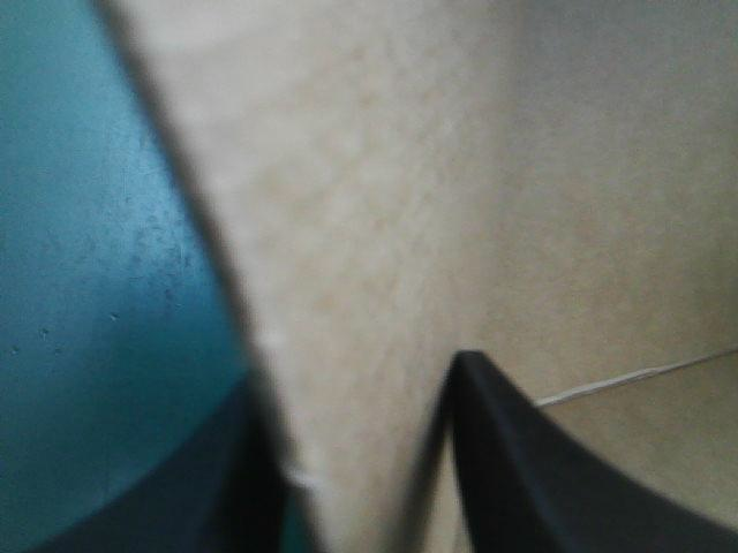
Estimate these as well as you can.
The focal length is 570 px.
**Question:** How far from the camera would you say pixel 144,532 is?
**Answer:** Pixel 144,532 has a depth from the camera of 6.3 cm.

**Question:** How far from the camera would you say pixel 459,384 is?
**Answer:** Pixel 459,384 has a depth from the camera of 10.8 cm.

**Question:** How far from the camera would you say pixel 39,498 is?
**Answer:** Pixel 39,498 has a depth from the camera of 25.3 cm.

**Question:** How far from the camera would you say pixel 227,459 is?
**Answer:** Pixel 227,459 has a depth from the camera of 8.0 cm.

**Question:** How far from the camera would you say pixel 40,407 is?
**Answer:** Pixel 40,407 has a depth from the camera of 26.1 cm.

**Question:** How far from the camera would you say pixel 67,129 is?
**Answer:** Pixel 67,129 has a depth from the camera of 29.2 cm.

